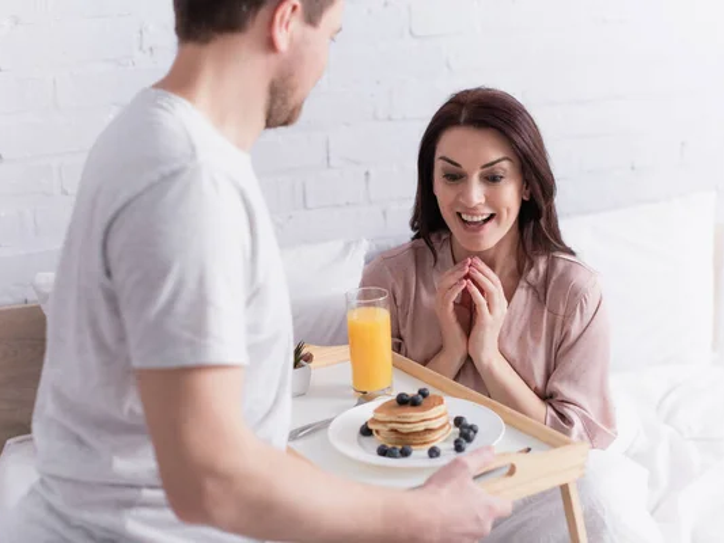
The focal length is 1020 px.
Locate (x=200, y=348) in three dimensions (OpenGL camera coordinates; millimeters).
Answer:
(-133, -63, -845)

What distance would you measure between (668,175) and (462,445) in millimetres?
1461

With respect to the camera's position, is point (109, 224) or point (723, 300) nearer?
point (109, 224)

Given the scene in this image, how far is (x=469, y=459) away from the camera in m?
1.16

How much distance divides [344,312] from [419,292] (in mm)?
232

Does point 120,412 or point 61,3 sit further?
point 61,3

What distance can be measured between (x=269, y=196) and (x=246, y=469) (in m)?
1.36

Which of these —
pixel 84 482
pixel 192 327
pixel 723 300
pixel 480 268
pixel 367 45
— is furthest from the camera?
pixel 723 300

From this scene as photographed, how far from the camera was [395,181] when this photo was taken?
7.55 ft

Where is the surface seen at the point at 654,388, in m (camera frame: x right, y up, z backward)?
(0.64, -0.26, -2.24)

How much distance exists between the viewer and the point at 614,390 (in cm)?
221

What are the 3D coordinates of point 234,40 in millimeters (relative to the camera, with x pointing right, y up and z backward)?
(-116, 211, -934)

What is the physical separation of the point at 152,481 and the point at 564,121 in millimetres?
1664

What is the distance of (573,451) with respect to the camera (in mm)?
1356

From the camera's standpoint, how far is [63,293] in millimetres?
972

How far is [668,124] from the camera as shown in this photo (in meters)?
2.55

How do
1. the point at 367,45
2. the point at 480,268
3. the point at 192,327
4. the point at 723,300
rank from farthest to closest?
the point at 723,300 → the point at 367,45 → the point at 480,268 → the point at 192,327

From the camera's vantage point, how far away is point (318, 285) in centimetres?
214

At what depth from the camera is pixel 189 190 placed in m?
0.86

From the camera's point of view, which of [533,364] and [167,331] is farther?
[533,364]

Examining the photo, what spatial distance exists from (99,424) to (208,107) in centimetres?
33

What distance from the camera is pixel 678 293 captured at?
2.38 m

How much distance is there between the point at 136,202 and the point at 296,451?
613 millimetres
